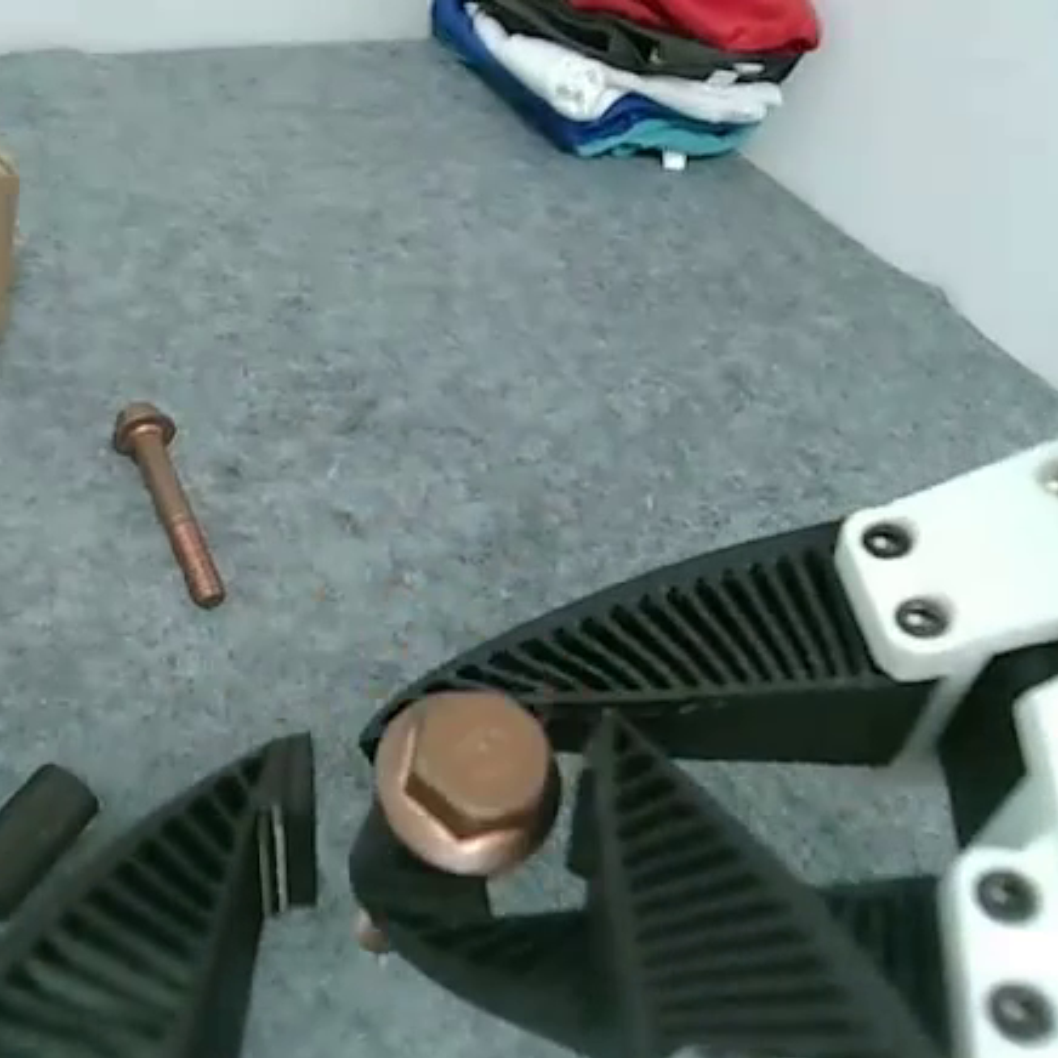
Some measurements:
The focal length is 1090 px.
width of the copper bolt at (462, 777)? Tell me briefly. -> 0.021m or so.
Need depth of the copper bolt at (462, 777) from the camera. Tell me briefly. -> Maybe 0.124m.
